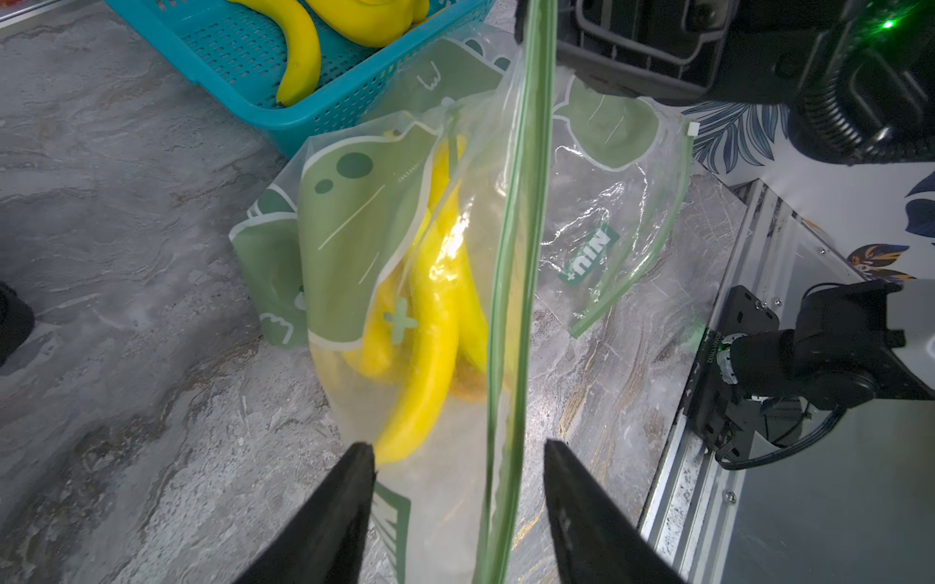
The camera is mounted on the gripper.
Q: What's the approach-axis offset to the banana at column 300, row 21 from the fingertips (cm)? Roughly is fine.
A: 35
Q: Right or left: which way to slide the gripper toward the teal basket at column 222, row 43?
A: left
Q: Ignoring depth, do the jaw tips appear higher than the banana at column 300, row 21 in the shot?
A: no
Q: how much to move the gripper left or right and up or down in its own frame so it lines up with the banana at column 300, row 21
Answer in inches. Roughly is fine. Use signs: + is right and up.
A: [-6, 6]
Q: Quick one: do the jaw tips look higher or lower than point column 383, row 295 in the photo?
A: lower
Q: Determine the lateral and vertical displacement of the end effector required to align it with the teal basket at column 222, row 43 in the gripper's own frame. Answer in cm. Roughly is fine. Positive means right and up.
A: [-24, 14]
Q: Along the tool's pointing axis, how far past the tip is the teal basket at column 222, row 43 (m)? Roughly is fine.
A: 0.34
